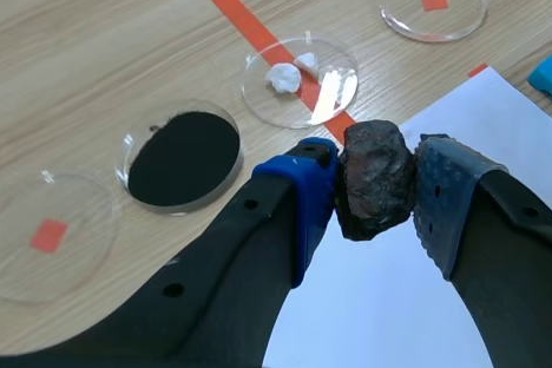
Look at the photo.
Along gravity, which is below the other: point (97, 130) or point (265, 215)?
point (97, 130)
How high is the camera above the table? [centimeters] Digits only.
28.2
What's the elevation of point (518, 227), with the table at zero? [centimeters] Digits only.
19.5
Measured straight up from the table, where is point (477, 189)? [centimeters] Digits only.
19.1
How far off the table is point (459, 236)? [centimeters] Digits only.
17.4
